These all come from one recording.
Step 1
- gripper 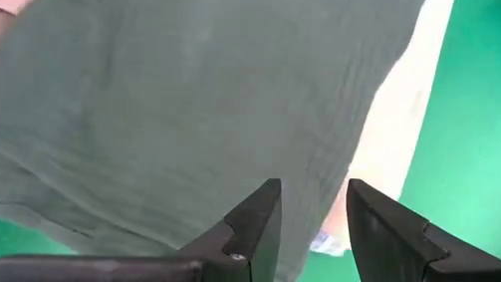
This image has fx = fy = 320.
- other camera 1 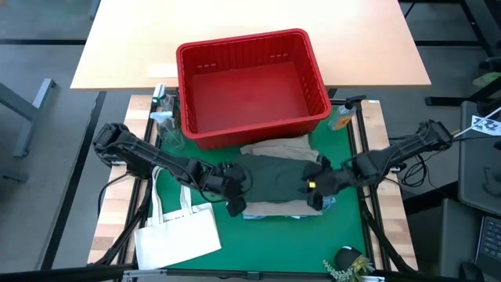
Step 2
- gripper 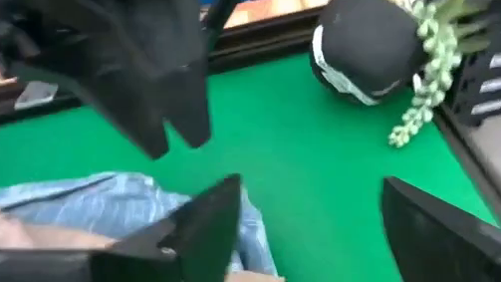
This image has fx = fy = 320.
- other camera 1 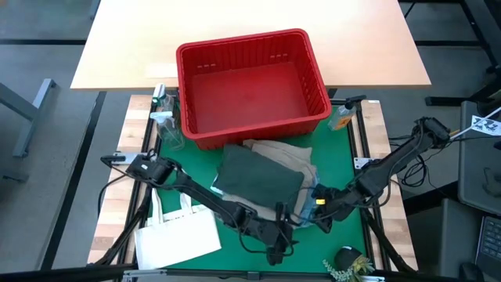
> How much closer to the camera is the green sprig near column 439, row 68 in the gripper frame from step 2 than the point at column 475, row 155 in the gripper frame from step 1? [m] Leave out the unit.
0.057
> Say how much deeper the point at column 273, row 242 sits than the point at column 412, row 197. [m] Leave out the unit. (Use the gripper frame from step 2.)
0.156
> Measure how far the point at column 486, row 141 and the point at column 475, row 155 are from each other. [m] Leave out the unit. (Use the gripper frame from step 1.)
0.021
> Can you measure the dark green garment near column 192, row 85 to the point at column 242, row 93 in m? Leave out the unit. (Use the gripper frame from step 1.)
0.034
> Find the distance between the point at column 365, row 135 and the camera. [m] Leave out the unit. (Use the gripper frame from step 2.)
0.283
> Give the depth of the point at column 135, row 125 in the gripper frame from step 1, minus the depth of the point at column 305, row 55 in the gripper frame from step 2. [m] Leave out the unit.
-0.177
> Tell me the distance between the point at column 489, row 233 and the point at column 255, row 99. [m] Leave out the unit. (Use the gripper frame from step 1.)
0.255
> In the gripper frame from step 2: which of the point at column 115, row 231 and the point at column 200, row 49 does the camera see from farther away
point at column 115, row 231
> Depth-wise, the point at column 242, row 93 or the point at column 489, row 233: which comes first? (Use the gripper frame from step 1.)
point at column 242, row 93
